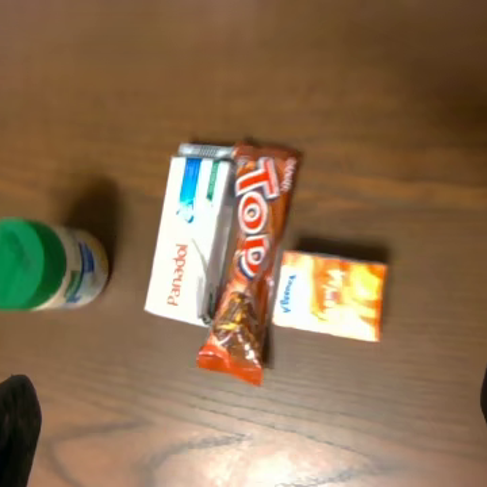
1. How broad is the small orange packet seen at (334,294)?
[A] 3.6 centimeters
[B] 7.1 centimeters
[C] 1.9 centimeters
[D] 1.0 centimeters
[B] 7.1 centimeters
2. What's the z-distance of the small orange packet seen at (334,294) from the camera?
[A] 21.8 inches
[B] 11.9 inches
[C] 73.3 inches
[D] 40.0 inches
[B] 11.9 inches
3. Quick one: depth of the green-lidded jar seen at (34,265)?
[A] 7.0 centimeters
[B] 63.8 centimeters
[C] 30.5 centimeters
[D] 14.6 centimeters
[C] 30.5 centimeters
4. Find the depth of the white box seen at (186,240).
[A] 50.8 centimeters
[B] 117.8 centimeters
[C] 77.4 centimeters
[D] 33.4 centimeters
[D] 33.4 centimeters
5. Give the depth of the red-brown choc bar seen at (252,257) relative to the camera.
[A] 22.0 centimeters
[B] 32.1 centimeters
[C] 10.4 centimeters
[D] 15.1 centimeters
[B] 32.1 centimeters
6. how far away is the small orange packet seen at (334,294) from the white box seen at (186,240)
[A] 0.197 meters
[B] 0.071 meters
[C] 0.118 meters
[C] 0.118 meters
